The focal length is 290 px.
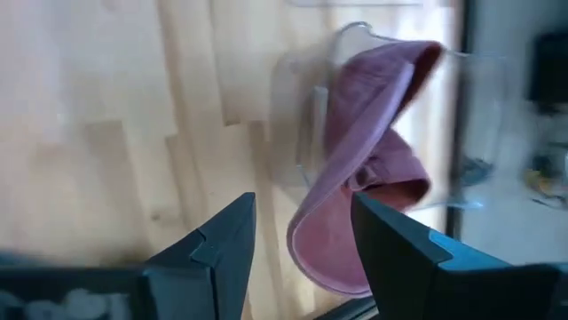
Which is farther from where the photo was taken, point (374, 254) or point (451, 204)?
point (451, 204)

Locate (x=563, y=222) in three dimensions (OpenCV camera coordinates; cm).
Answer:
(280.6, 61.8, 286.0)

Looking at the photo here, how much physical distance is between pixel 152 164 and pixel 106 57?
94 millimetres

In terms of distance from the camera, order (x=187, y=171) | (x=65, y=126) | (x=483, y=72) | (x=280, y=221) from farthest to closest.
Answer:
(x=483, y=72), (x=280, y=221), (x=187, y=171), (x=65, y=126)

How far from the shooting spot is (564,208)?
9.003ft

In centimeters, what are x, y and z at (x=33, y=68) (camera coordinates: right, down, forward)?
(-18.3, -6.7, 20.8)

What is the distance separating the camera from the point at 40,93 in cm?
21.3

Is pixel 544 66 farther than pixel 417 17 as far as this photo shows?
Yes

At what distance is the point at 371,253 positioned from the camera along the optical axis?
0.088 metres

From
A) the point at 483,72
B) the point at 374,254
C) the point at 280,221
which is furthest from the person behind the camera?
the point at 483,72

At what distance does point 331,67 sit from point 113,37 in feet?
0.704

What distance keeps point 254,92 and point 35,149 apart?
0.609ft

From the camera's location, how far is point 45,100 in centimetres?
21.5

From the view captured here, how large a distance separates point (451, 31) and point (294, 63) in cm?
26.2

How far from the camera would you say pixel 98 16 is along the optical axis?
21.9cm

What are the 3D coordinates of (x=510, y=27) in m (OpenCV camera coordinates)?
(1.527, -0.897, 1.911)

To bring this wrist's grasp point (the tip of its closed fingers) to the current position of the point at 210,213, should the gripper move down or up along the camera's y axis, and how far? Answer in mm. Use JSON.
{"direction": "down", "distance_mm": 36}

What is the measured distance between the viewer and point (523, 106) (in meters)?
2.173

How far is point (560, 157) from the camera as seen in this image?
2449mm

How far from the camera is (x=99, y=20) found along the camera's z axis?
0.220 meters

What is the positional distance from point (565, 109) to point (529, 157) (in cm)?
44.8

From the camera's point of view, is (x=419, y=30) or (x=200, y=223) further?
(x=419, y=30)

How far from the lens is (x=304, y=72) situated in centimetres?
31.2

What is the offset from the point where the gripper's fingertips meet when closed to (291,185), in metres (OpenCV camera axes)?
(-0.001, 0.010, 0.224)

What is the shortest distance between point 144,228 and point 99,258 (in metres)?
0.044

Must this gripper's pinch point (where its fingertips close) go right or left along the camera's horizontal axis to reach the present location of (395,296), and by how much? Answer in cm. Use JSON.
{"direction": "right", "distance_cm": 1.9}

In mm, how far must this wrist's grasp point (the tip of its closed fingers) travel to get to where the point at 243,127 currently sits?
197
